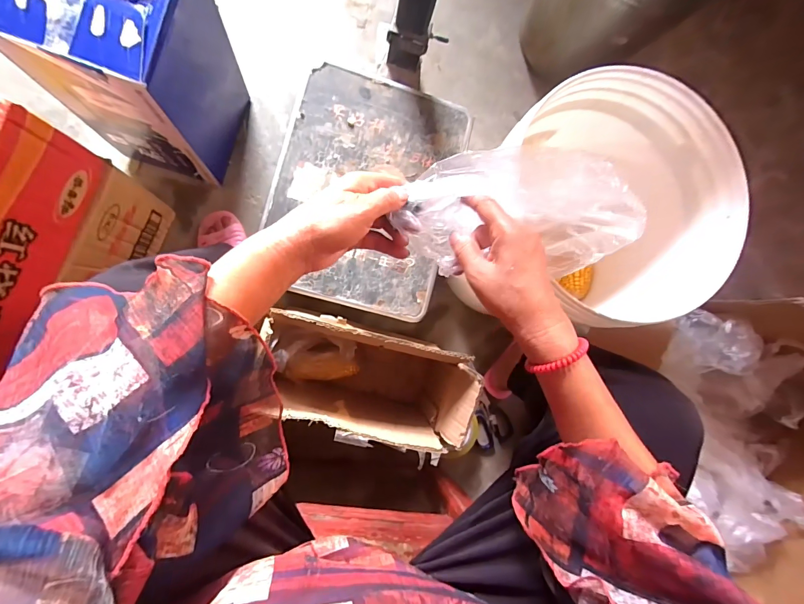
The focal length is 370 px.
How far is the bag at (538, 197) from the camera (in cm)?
35.3
